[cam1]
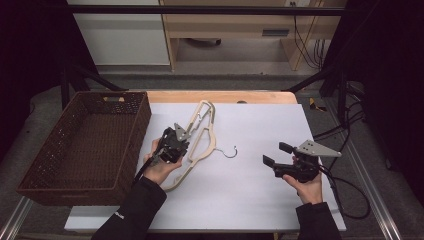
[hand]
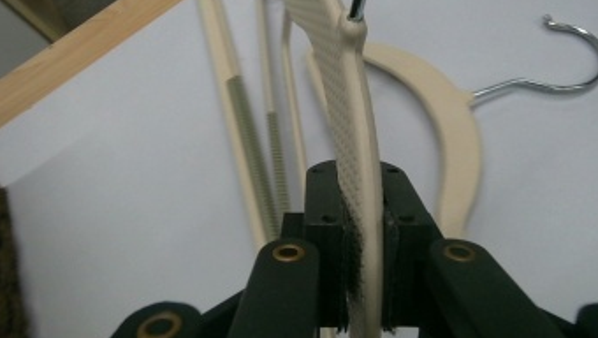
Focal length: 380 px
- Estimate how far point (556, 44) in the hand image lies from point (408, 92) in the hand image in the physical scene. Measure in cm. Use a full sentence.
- In the real scene, point (408, 92) in the hand image and point (556, 44) in the hand image are separated by 8.6 cm, point to point.
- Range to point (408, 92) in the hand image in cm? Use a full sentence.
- Relative to the camera, point (408, 92) in the hand image sits at a depth of 21.9 cm.
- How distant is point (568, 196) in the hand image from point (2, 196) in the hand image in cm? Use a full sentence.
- Point (568, 196) in the hand image lies at a distance from point (2, 196) in the hand image of about 33.5 cm.
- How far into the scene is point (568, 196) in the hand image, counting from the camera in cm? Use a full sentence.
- The distance between the camera and point (568, 196) in the hand image comes out to 17.1 cm.
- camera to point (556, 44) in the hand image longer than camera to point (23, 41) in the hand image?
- no
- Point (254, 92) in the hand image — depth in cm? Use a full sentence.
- Point (254, 92) in the hand image is at a depth of 24.9 cm.
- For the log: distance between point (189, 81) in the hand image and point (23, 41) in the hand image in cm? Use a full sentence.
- The vector from point (189, 81) in the hand image to point (23, 41) in the hand image has a length of 121.4 cm.
